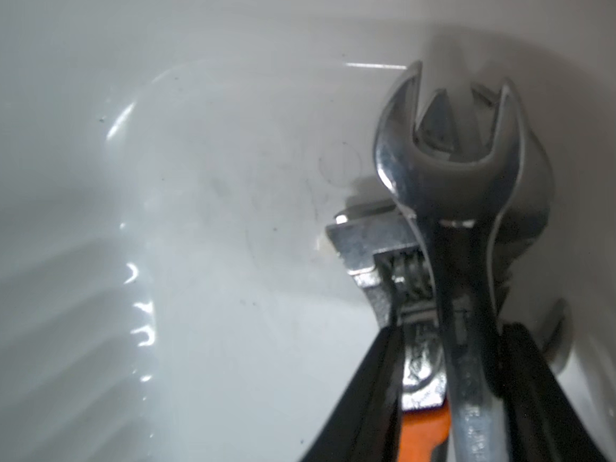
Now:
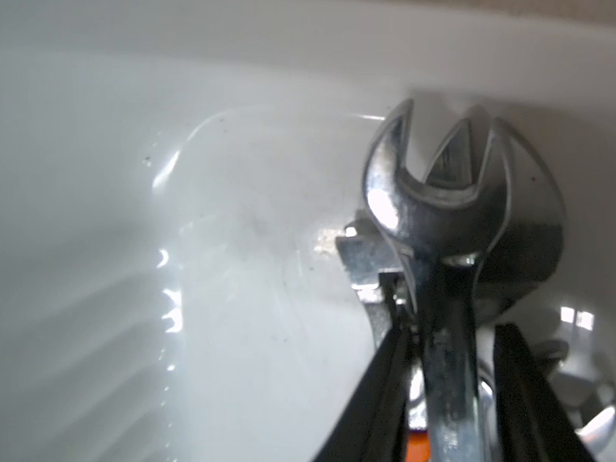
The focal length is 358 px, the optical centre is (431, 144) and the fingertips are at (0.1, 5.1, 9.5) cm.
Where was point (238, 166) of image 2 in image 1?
[194, 129]
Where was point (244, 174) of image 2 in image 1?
[200, 137]
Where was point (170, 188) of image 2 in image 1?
[125, 151]
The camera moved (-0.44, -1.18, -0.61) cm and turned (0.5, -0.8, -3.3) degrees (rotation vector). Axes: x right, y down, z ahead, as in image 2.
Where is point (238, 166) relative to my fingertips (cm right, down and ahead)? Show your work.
In image 1: (194, 129)
Lens distortion: small
Without the rotation = (194, 129) rotated by (-0.5, 0.8, 3.3) degrees = (202, 119)
Disparity in y = 119 - 166 = -47 px
Pixels from centre = 119 - 144 = -25 px
Depth = (focal length * move down - pixels from centre * move ahead) / disparity = (358 * (-1.18) - (-25) * (-0.61)) / (-47) = (-422.44 - 15.25) / (-47) = -437.69 / (-47) = 9.3 cm
Right of the camera = (x - centre x) * depth / focal length = (238 - 431) * 9.3 / 358 = -5.0 cm
Down from the camera = (y - centre y) * depth / focal length = (166 - 144) * 9.3 / 358 = 0.6 cm
Offset = (right, down, depth) - fingertips = (-5.0, 0.6, 9.3) - (0.1, 5.1, 9.5) = (-5.1, -4.5, -0.2) cm
Is that point where the fingertips would close? no
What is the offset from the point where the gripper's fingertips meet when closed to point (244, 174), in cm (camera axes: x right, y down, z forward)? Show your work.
In image 1: (200, 137)
Lens distortion: small
Without the rotation = (200, 137) rotated by (-0.5, 0.8, 3.3) degrees = (208, 127)
Disparity in y = 127 - 174 = -47 px
Pixels from centre = 127 - 144 = -17 px
Depth = (focal length * move down - pixels from centre * move ahead) / disparity = (358 * (-1.18) - (-17) * (-0.61)) / (-47) = (-422.44 - 10.37) / (-47) = -432.81 / (-47) = 9.2 cm
Right of the camera = (x - centre x) * depth / focal length = (244 - 431) * 9.2 / 358 = -4.8 cm
Down from the camera = (y - centre y) * depth / focal length = (174 - 144) * 9.2 / 358 = 0.8 cm
Offset = (right, down, depth) - fingertips = (-4.8, 0.8, 9.2) - (0.1, 5.1, 9.5) = (-4.9, -4.3, -0.3) cm
Is that point where the fingertips would close? no
